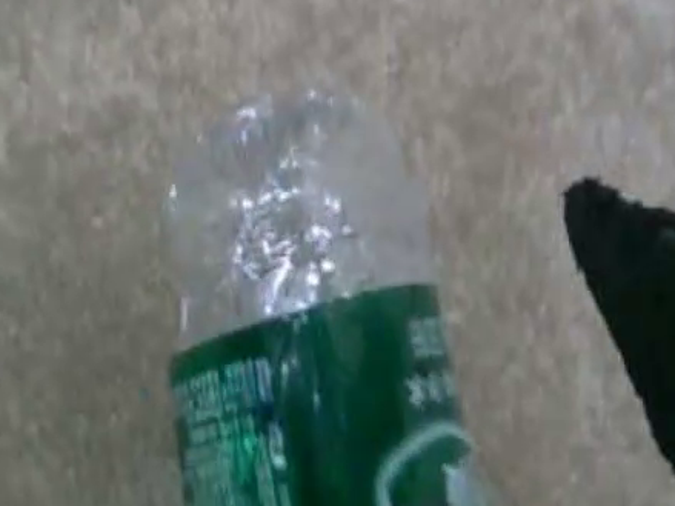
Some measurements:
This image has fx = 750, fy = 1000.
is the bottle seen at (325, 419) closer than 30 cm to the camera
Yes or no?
yes
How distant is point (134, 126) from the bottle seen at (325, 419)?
9.4 cm
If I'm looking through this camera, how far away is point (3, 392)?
16.1 cm
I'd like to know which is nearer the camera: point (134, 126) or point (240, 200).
point (240, 200)
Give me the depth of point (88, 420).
16.5 cm
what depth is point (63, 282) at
17.1 cm
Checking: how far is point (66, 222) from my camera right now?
17.5 cm
